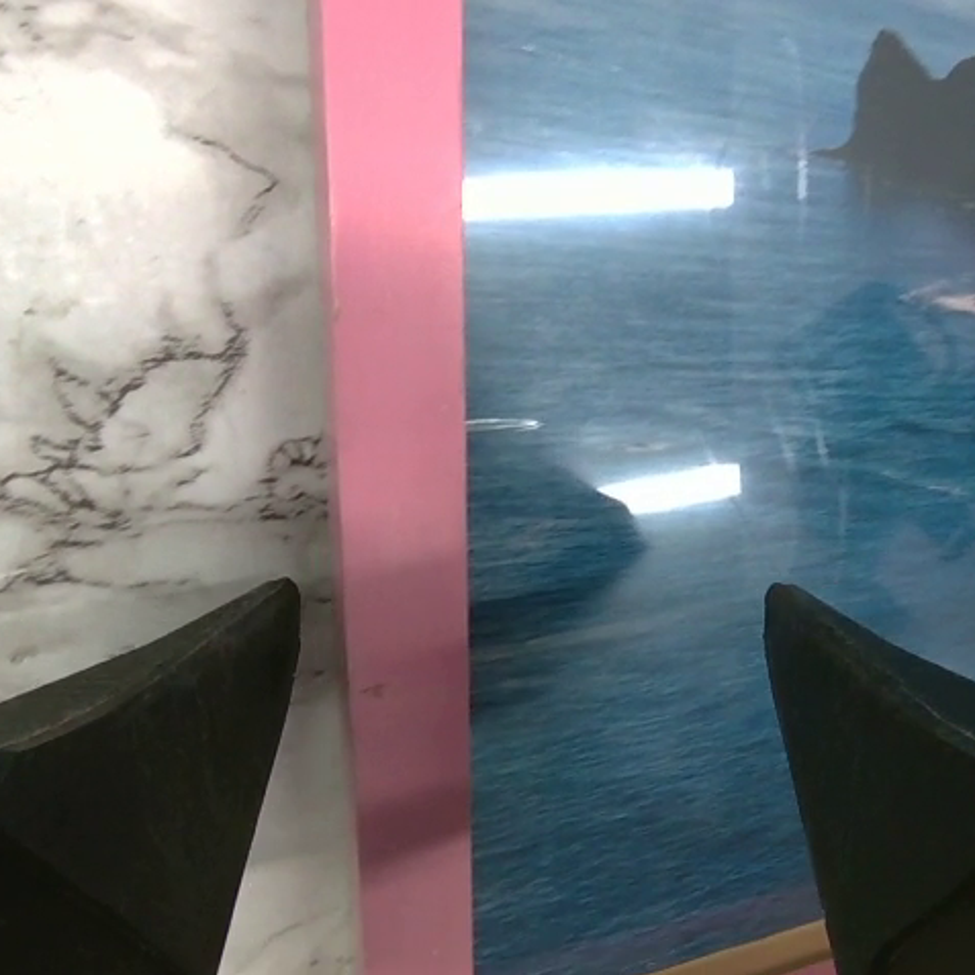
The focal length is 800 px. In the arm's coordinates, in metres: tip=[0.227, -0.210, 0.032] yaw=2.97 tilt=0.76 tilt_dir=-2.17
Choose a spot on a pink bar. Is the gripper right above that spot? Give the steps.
Pink bar: pixel (389, 56)
Spot straight below the gripper: (502, 576)
Gap right in the picture ≈ -0.021 m
Gap up in the picture ≈ 0.093 m
Picture right, in the arm's axes = (cos(yaw), sin(yaw)) = (cos(2.97), sin(2.97)) = (-0.985, 0.171)
Picture up, in the arm's axes = (-sin(yaw), cos(yaw)) = (-0.171, -0.985)
Move = gap right * picture right + gap up * picture up = -0.021 * (-0.985, 0.171) + 0.093 * (-0.171, -0.985) = (0.005, -0.095) m
Goal = tip + move = (0.227, -0.210) + (0.005, -0.095) = (0.232, -0.305) m
Length of the move = sqrt(0.005^2 + (-0.095)^2) = 0.095 m
Lined up (within 0.02 m)? 0.095 >= 0.02, so no
